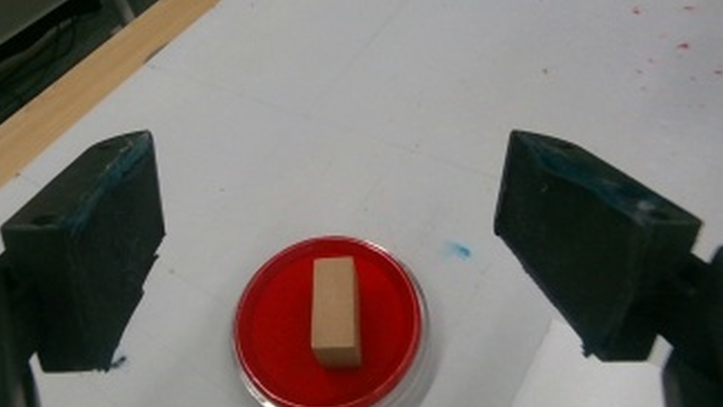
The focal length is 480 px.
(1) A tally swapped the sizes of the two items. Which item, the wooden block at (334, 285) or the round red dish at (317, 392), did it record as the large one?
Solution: the wooden block
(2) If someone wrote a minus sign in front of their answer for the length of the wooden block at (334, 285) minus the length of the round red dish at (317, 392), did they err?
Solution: no
